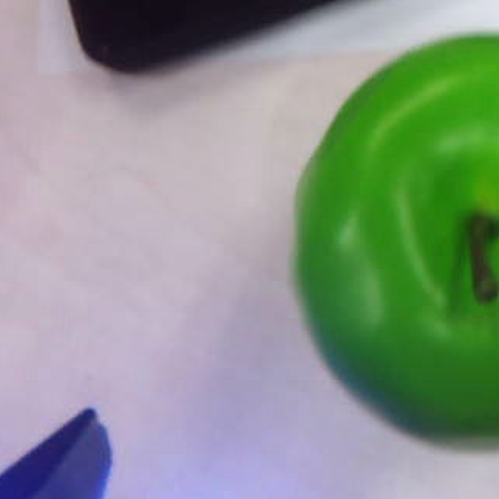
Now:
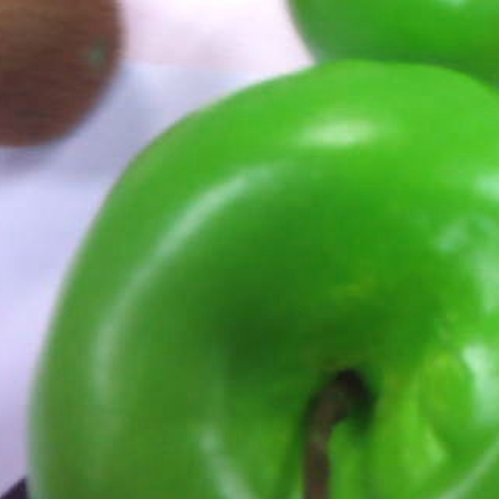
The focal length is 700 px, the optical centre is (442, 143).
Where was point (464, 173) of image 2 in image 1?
moved
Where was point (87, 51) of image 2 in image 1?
out of view
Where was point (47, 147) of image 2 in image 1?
out of view
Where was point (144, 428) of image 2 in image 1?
moved
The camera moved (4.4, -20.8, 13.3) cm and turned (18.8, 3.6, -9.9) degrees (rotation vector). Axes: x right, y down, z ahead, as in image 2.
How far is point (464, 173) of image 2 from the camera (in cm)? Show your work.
In image 1: it moved, so can't triangulate
Depth by eye: about 7.4 cm
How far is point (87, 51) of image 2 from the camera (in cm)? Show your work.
In image 1: out of view, so can't triangulate
Depth by eye: about 16.8 cm
